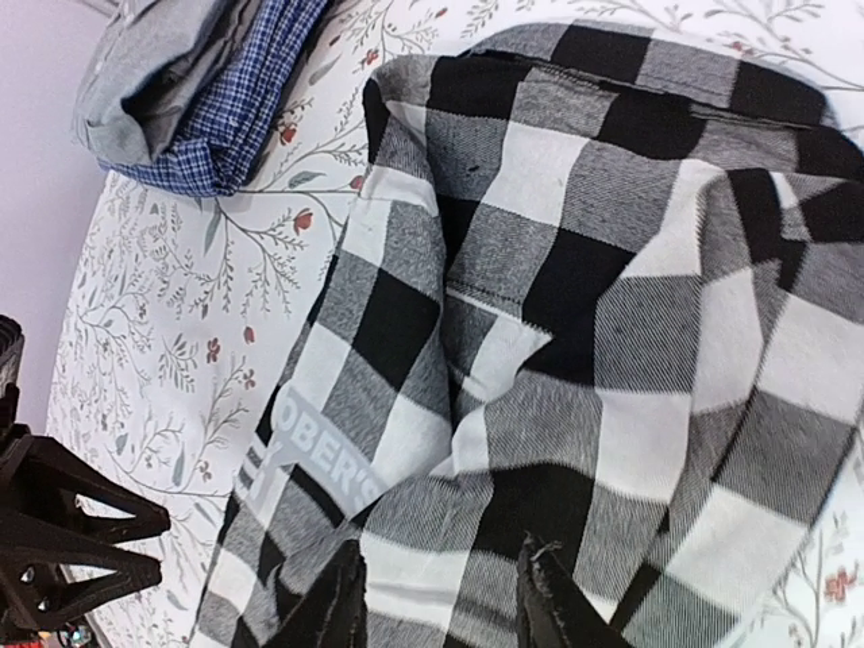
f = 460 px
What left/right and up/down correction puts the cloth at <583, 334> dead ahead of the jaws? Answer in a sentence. Aiming the tool tip at the cloth at <583, 334> without moving forward requires 5.0 cm to the right and 1.9 cm up.
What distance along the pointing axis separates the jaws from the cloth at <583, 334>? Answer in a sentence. Only counting the approach direction, the cloth at <583, 334> is forward of the fingertip plane by 7.3 cm.
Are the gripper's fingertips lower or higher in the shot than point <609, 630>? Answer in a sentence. In the shot, the gripper's fingertips appear higher than point <609, 630>.
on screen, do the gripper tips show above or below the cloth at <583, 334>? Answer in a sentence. The gripper tips appear below the cloth at <583, 334> in the camera image.
